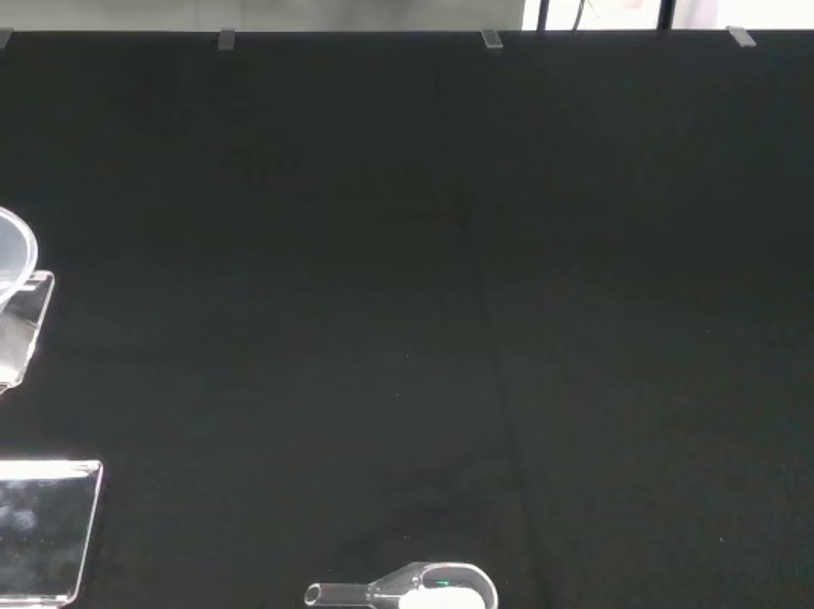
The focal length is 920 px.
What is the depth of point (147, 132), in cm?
88.7
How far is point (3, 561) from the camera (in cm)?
53.8
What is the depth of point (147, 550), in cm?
54.6
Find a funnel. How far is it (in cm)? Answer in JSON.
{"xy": [422, 585], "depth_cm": 51.6}
